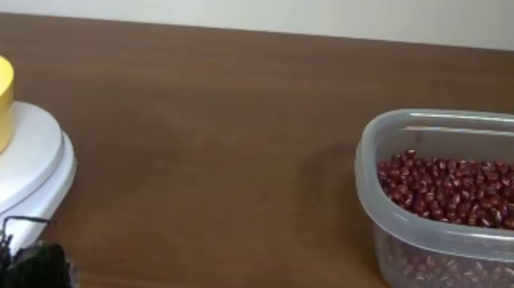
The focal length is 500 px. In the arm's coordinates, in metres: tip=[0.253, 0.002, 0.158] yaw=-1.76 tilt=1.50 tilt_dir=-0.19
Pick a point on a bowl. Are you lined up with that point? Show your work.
Bowl: pixel (451, 264)
Spot straight below the gripper: below the image
Error right in the image ~ 0.078 m
Error up in the image ~ 0.120 m
Image right, in the arm's axes = (cos(yaw), sin(yaw)) = (cos(-1.76), sin(-1.76)) = (-0.188, -0.982)
Image up, in the arm's axes = (-sin(yaw), cos(yaw)) = (0.982, -0.188)
Move = error right * image right + error up * image up = 0.078 * (-0.188, -0.982) + 0.120 * (0.982, -0.188) = (0.103, -0.099) m
New position = tip + move = (0.253, 0.002) + (0.103, -0.099) = (0.356, -0.097) m
Distance to move = sqrt(0.103**2 + (-0.099)**2) = 0.143 m
Lined up (within 0.02 m)? 0.143 >= 0.02, so no
